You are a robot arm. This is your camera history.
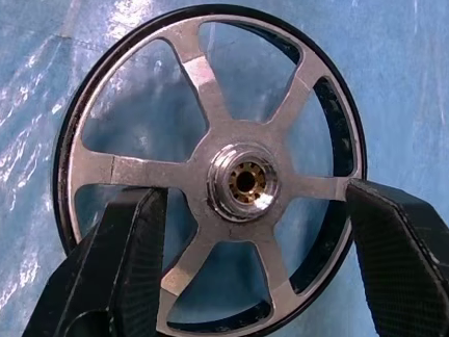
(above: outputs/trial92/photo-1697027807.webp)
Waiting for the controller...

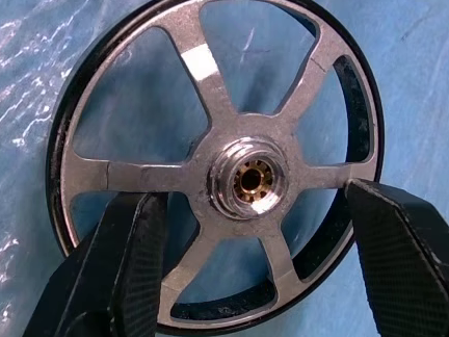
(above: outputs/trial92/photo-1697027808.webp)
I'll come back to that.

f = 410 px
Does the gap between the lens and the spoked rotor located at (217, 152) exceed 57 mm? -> Yes.
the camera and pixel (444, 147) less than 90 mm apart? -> No.
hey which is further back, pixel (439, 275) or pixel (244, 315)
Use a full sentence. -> Of pixel (439, 275) and pixel (244, 315), the one with the larger depth is pixel (244, 315).
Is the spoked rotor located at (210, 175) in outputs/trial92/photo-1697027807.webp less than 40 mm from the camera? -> No.
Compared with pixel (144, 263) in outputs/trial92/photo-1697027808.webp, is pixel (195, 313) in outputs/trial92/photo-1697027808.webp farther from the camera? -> Yes.
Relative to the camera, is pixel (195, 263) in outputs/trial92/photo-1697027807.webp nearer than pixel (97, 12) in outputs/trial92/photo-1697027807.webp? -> Yes.
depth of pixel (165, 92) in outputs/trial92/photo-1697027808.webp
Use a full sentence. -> The z-distance from the camera to pixel (165, 92) in outputs/trial92/photo-1697027808.webp is 113 mm.
